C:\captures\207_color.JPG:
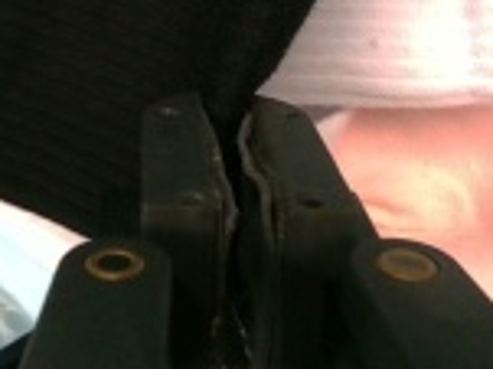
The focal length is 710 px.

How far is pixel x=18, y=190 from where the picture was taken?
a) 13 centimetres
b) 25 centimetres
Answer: a)
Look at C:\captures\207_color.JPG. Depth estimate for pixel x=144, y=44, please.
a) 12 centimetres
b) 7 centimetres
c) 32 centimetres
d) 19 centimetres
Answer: a)
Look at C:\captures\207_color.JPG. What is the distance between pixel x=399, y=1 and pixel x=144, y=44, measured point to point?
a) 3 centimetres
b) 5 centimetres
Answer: b)
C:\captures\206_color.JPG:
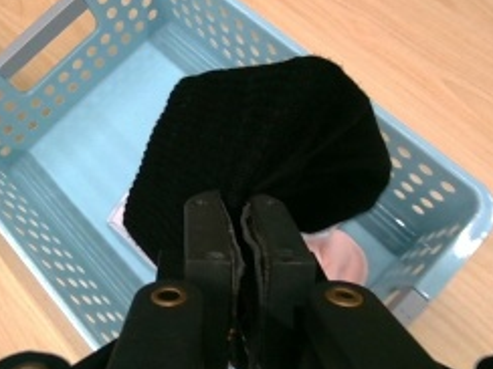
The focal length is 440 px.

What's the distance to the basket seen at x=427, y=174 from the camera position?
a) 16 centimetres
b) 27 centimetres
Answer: b)
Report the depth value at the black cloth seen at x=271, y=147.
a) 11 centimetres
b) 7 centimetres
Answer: a)
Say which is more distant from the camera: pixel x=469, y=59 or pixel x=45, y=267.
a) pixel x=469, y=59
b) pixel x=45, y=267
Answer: a)
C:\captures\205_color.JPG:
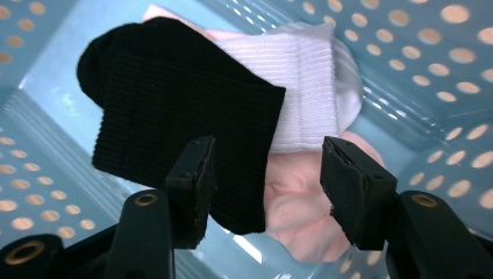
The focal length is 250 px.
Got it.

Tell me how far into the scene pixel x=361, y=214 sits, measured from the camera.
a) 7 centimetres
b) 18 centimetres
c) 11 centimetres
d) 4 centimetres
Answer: a)
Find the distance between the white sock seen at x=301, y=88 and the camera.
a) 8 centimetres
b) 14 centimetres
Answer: b)
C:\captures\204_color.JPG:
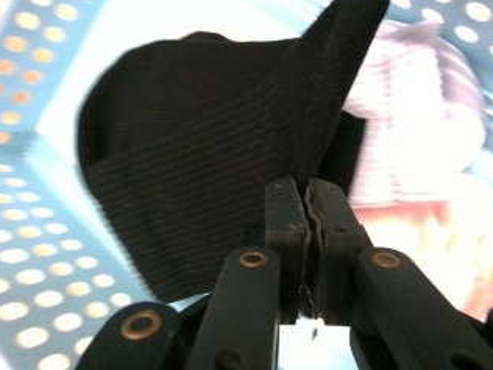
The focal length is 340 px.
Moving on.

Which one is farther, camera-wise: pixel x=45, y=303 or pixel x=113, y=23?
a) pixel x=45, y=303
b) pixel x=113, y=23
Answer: b)
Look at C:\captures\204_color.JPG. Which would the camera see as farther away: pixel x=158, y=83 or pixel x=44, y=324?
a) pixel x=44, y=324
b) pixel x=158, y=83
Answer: b)
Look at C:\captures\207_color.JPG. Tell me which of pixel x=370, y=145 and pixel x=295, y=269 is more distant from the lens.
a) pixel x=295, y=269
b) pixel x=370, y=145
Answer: b)
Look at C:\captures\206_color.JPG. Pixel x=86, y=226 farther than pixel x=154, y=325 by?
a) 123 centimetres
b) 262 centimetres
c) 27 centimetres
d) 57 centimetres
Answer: c)
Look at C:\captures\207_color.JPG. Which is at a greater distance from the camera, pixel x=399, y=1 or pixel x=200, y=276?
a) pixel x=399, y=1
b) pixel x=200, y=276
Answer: a)
